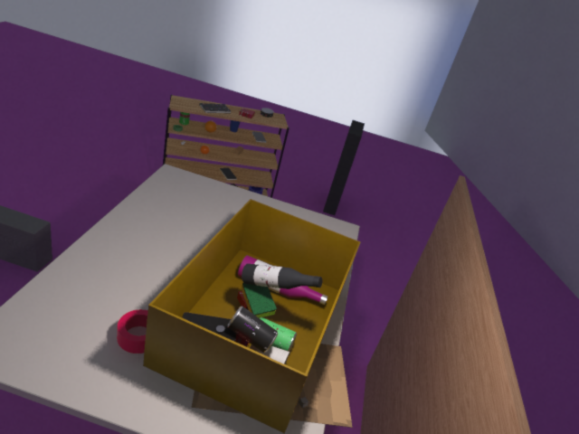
Relative to the camera, the can at (252, 329) sits at a depth of 1.2 m.
The estimated distance from the bottle at (278, 277) to the sponge at (259, 300) is 0.1 m.
The range from the camera to the sponge at (259, 300) is 1.3 m.
Between the can at (252, 329) and the spot at (298, 285), the distance is 0.2 m.
Between the bottle at (278, 277) and the spot at (324, 304), the one closer to the camera is the bottle at (278, 277).
